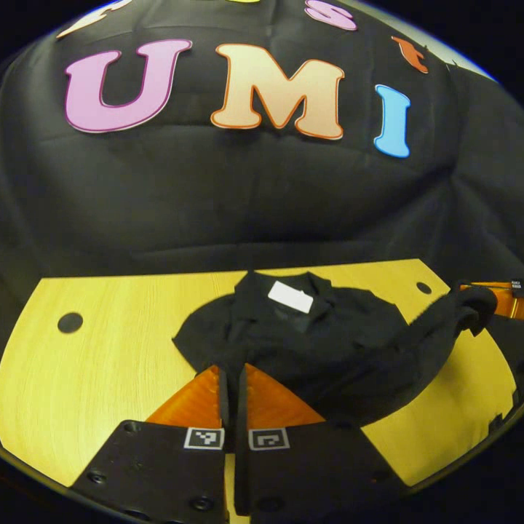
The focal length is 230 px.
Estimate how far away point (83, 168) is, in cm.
41.0
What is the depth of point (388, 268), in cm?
53.2
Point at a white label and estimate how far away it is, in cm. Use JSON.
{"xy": [290, 297], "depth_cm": 44.6}
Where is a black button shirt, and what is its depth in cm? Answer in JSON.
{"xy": [324, 343], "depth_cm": 33.7}
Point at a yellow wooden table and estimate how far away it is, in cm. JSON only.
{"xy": [98, 364], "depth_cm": 26.2}
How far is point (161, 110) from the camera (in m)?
0.368
